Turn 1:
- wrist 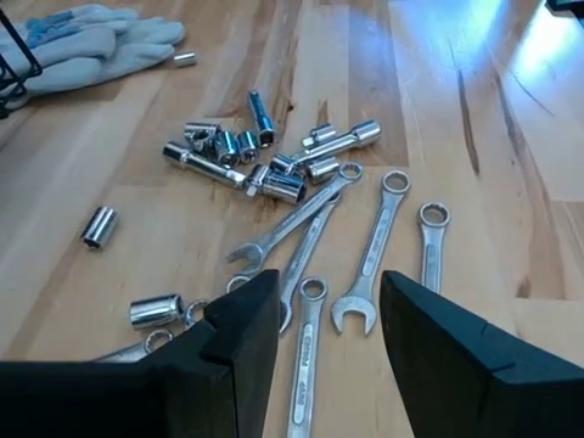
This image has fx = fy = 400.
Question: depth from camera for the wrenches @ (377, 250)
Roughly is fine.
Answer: 24 cm

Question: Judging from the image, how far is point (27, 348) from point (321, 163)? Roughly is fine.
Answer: 21 cm

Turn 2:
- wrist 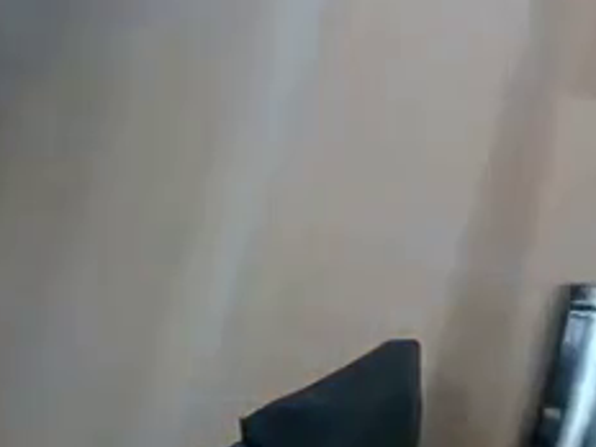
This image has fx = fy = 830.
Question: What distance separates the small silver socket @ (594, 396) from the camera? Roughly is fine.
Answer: 10 cm

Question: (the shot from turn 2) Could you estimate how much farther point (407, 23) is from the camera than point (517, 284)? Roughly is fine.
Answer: 2 cm

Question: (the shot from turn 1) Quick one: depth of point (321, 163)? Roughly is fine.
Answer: 28 cm

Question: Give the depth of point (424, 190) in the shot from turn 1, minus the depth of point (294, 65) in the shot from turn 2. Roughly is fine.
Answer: 13 cm

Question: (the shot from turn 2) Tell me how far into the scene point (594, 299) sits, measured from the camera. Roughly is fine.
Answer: 10 cm

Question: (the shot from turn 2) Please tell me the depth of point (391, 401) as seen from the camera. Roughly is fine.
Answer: 10 cm

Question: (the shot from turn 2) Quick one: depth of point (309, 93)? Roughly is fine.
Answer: 14 cm

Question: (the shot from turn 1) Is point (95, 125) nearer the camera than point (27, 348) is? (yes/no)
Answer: no

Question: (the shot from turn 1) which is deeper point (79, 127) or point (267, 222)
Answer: point (79, 127)

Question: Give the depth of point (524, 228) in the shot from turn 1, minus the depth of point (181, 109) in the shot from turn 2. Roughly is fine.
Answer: 10 cm

